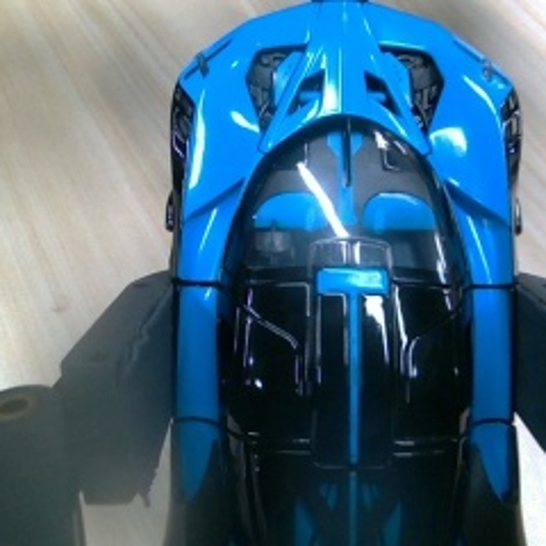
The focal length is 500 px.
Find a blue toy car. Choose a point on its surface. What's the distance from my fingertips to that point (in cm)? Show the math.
Where the fingertips would meet: at (334, 301), depth ~ 11.2 cm
Blue toy car: at (344, 214), depth ~ 7.9 cm
Forward = object depth - fingertip depth = 7.9 - 11.2 = -3.3 cm
Right of the fingertips ~ -0.1 cm
Down from the fingertips ~ -1.6 cm
Straight-line distance = sqrt(forward**2 + right**2 + down**2) = sqrt((-3.3)**2 + (-0.1)**2 + (-1.6)**2) = 3.7 cm
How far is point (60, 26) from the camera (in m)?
0.21
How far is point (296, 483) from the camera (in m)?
0.07
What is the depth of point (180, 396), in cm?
7.9
